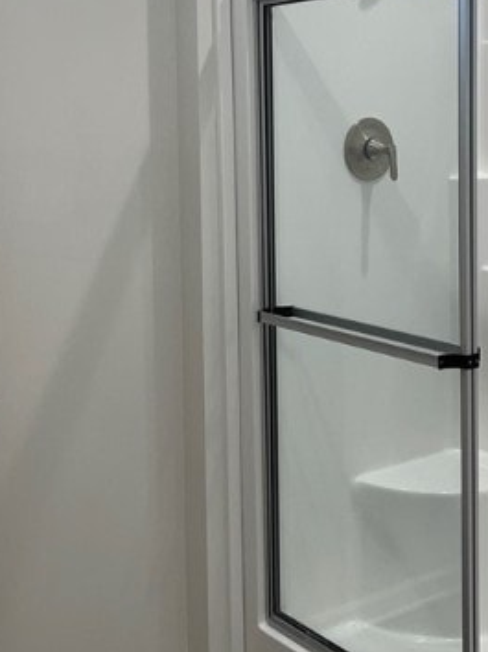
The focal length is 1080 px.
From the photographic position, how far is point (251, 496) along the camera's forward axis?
286 cm

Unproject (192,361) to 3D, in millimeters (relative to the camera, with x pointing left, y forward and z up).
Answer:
(130, 2797, -87)

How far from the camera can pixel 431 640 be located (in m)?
2.47

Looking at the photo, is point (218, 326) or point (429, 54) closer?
point (429, 54)

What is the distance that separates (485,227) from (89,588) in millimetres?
1451

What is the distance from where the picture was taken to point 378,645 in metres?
2.63

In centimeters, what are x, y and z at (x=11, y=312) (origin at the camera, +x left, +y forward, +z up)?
(54, 255, 4)

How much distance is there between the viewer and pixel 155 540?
286 cm

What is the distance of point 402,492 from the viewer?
2554 millimetres

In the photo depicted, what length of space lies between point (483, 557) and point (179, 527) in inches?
32.2

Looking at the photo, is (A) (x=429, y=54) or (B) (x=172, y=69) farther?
(B) (x=172, y=69)

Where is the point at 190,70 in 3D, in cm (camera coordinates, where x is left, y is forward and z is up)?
(13, 264, 63)

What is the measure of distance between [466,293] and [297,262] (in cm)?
62

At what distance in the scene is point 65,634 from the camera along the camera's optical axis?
2.75m

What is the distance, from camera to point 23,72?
247 centimetres

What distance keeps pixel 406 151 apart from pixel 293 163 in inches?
15.5

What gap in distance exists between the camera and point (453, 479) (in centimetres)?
232

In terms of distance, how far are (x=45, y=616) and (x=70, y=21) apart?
1.42m

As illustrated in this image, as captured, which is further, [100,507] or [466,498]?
[100,507]

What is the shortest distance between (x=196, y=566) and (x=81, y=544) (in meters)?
0.32

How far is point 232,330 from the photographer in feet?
9.11
